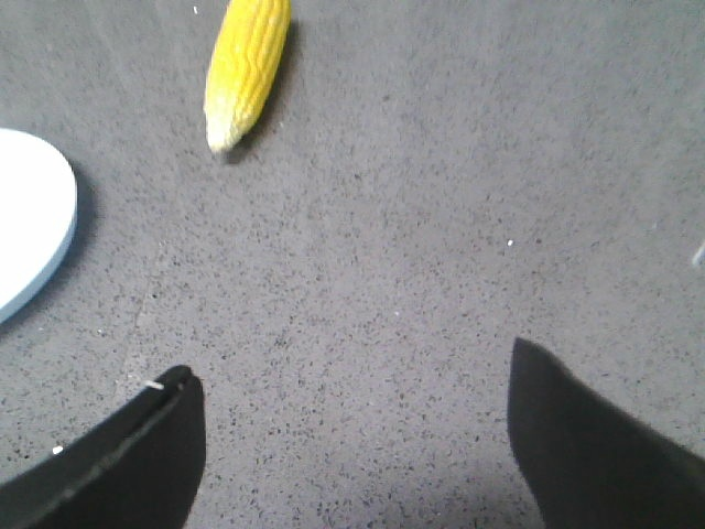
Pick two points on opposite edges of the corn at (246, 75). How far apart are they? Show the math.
Actual size ~ 4.4 cm
Opposite edges: (210, 66), (271, 81)
Size in pixels = sqrt((271 - 210)**2 + (81 - 66)**2) = 63 px
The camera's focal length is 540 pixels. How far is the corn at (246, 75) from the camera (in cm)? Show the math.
Distance = focal length * actual size / size in pixels = 540 * 4.4 / 63 = 37.7 cm
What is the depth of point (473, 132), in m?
0.40
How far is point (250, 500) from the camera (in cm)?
25.1
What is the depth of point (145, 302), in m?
0.32
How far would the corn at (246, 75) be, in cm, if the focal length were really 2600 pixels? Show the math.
Distance = focal length * actual size / size in pixels = 2600 * 4.4 / 63 = 181.6 cm
